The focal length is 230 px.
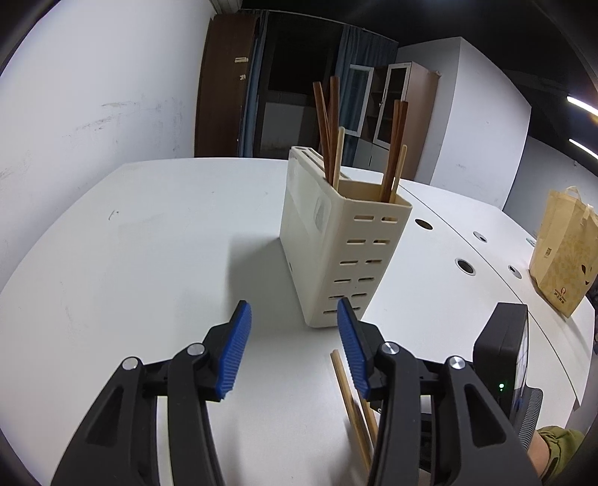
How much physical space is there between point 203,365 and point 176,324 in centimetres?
20.2

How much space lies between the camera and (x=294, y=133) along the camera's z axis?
336.7 cm

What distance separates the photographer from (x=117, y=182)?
1.824ft

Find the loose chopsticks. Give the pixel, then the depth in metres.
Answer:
[345, 385], 0.208 metres

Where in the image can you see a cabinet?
(395, 100)

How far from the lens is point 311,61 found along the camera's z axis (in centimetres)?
241.9

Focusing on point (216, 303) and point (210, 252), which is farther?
point (210, 252)

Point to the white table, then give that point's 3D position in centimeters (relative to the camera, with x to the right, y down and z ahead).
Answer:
(149, 261), at (-23.2, 1.6, 31.2)

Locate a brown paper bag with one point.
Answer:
(564, 254)

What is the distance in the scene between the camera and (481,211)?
36.67 inches

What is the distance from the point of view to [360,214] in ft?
0.586

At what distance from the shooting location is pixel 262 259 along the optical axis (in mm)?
362

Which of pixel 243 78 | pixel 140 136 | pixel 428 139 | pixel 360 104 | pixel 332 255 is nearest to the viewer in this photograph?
pixel 332 255

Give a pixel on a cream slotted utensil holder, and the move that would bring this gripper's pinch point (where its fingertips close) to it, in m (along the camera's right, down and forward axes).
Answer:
(347,243), offset (0.044, -0.042, 0.063)

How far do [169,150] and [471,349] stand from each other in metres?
1.810

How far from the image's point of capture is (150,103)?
88.0 centimetres

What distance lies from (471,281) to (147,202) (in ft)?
2.550

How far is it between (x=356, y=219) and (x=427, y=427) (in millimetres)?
177

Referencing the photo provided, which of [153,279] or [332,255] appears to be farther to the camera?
[153,279]

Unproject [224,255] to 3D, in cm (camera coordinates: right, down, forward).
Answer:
(-11.5, 0.7, 35.5)

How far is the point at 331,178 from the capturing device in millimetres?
196

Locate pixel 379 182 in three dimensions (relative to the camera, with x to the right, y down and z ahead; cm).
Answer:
(32.9, -27.1, 83.8)
